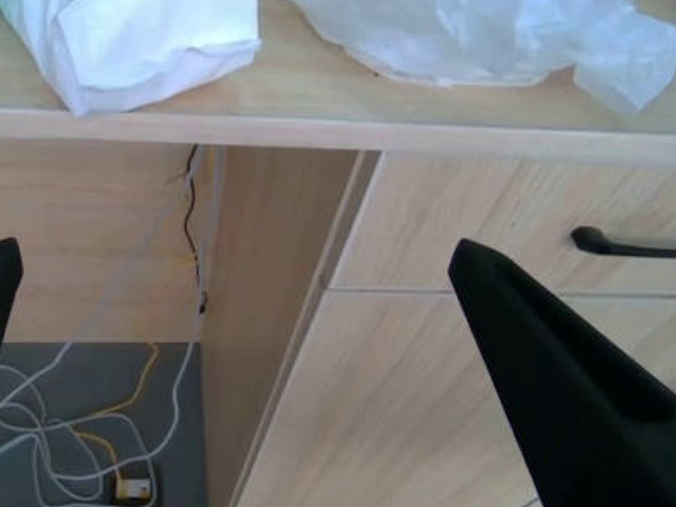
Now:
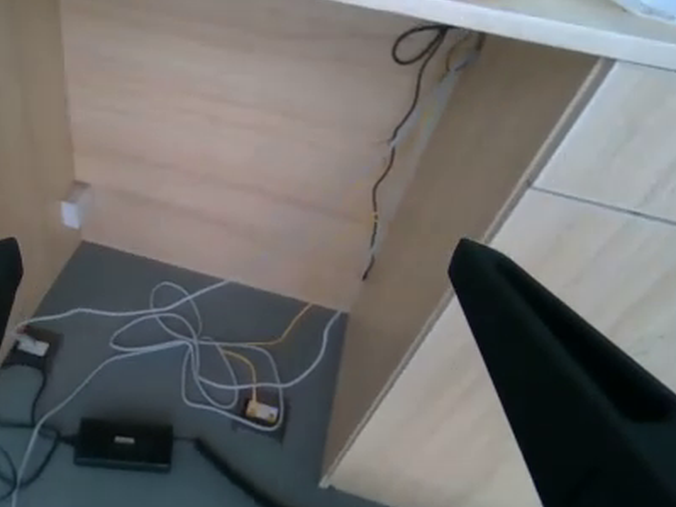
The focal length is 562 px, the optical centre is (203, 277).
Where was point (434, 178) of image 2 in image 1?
[240, 218]
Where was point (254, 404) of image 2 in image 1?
[122, 483]
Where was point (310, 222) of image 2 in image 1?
[132, 270]
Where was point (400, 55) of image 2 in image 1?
hidden
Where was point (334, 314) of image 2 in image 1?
[186, 351]
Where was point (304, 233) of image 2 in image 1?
[128, 281]
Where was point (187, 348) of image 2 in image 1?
[33, 441]
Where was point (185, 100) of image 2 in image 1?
out of view
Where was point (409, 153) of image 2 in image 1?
[212, 182]
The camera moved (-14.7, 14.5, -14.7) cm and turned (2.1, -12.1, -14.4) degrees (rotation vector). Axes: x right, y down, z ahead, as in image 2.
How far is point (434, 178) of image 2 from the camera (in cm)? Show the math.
Same point in image 1: (240, 218)
Lens distortion: small
Without the rotation = (240, 218) rotated by (-2.1, 12.1, 14.4) degrees = (373, 263)
Parallax in y = 263 - 178 = 85 px
Pixels from centre = 263 - 277 = -14 px
Depth = (focal length * move down - pixels from centre * move ahead) / parallax = (562 * 14.5 - (-14) * (-14.7)) / 85 = (8149 - 205.8) / 85 = 7943.2 / 85 = 93.4 cm
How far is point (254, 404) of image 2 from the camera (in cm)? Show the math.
Same point in image 1: (122, 483)
Lens distortion: small
Without the rotation = (122, 483) rotated by (-2.1, 12.1, 14.4) degrees = (189, 491)
Parallax in y = 491 - 404 = 87 px
Pixels from centre = 491 - 277 = 214 px
Depth = (focal length * move down - pixels from centre * move ahead) / parallax = (562 * 14.5 - 214 * (-14.7)) / 87 = (8149 - (-3145.8)) / 87 = 11294.8 / 87 = 129.8 cm
